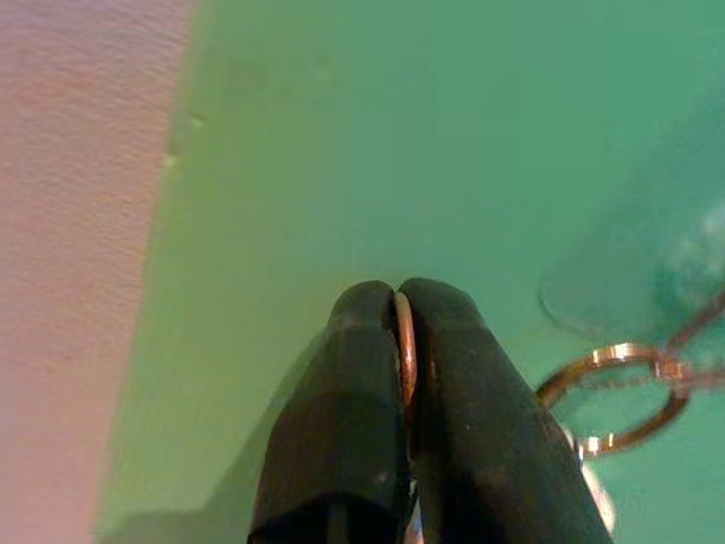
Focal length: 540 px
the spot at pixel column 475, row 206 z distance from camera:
0.10 m.
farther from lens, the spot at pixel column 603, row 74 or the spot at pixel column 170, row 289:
The spot at pixel column 170, row 289.
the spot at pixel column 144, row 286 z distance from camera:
0.11 m.
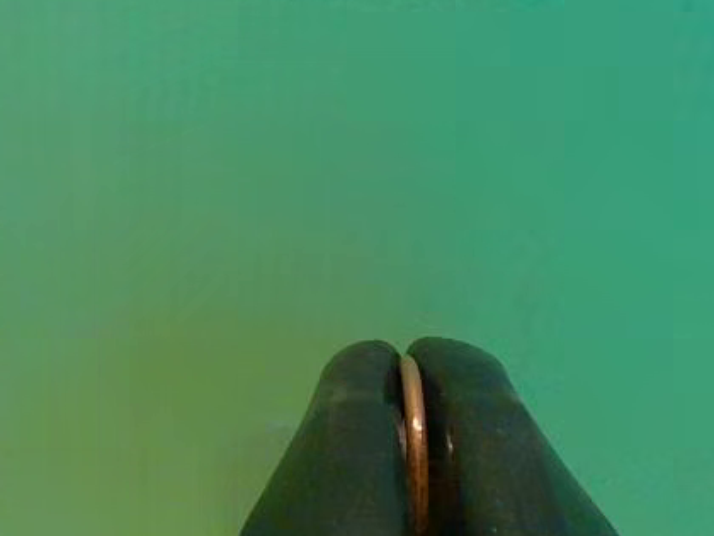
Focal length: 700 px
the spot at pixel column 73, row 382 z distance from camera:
0.12 m.
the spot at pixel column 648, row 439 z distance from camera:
0.12 m.
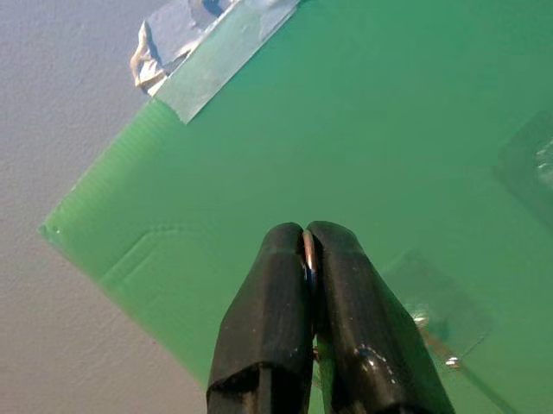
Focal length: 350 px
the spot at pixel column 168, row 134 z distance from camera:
0.17 m.
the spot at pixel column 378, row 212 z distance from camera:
0.17 m.
